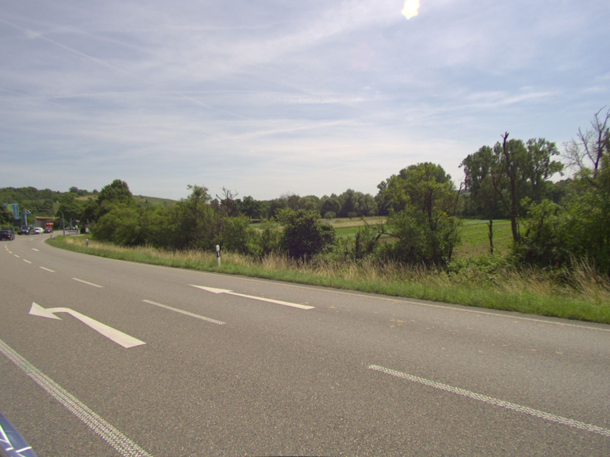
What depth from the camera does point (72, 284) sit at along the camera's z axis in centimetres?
1109

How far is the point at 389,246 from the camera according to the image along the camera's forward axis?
17.7 m

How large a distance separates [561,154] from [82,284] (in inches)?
683

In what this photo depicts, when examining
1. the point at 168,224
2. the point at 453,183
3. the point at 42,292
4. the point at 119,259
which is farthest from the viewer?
the point at 168,224

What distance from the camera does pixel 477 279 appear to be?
42.1 feet

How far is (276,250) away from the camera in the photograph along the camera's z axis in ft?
73.5

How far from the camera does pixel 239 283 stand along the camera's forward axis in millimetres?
11188

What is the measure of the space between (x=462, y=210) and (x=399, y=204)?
3177mm

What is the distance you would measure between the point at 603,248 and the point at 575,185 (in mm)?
2650

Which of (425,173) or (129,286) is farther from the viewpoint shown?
(425,173)

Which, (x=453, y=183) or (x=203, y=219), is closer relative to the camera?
(x=453, y=183)

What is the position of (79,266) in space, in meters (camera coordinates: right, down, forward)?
(-10.62, 1.73, 17.61)

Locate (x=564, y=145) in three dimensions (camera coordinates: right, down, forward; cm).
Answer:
(988, -309, 1478)

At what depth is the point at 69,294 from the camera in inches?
356

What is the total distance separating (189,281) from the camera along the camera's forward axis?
38.3 ft

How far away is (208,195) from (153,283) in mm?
25142

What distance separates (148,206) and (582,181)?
4229cm

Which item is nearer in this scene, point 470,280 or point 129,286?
point 129,286

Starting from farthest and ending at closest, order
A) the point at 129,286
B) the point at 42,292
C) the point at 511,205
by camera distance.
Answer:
the point at 511,205
the point at 129,286
the point at 42,292

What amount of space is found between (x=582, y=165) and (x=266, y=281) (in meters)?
10.4

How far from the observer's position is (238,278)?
40.9ft

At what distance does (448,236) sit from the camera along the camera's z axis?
16.8 metres

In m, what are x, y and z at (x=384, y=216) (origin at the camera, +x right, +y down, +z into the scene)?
(3.61, -0.56, 17.54)
